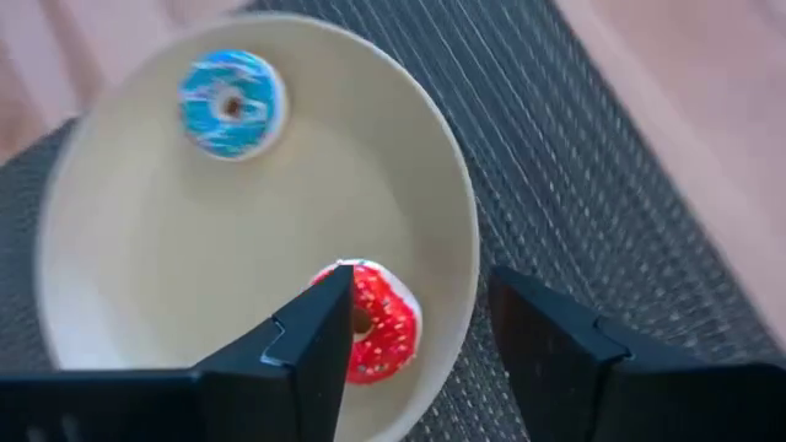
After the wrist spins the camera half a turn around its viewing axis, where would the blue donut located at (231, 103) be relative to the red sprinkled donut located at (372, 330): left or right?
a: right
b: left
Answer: a
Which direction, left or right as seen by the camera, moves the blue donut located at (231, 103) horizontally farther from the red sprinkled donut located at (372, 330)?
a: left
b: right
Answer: a
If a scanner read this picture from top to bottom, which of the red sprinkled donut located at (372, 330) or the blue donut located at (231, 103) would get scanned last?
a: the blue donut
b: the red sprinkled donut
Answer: b
